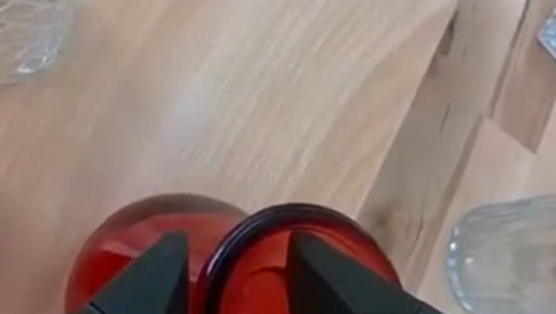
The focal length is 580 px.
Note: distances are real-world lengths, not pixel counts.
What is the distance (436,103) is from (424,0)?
6.9cm

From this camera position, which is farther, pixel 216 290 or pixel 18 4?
pixel 18 4

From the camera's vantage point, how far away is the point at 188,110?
21.3 centimetres

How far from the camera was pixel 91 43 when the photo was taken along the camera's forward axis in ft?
0.66

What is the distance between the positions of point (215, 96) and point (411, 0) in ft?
0.36

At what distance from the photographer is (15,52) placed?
0.16 meters

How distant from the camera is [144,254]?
0.09 m

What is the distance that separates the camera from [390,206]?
29.9 cm

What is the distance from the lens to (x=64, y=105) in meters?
0.19

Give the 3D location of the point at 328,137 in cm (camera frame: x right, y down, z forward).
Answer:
(1.9, -0.8, 23.7)

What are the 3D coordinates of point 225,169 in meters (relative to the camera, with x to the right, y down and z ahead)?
(-0.020, 0.005, 0.215)

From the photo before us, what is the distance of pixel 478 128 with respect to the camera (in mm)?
334

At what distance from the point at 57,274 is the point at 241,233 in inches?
4.11

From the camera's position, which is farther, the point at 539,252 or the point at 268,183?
the point at 539,252

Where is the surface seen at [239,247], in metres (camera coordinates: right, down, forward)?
(-0.007, 0.016, 0.103)

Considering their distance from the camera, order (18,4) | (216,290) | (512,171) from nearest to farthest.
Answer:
(216,290), (18,4), (512,171)

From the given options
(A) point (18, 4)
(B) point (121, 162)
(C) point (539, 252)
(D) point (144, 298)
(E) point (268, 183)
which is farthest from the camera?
(C) point (539, 252)

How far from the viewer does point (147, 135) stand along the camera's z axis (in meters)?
0.20

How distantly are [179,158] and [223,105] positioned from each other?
28 mm

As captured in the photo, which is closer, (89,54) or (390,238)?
(89,54)

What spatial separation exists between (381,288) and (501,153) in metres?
0.28

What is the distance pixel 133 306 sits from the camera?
2.80 inches

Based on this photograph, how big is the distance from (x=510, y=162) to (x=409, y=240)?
0.275 feet
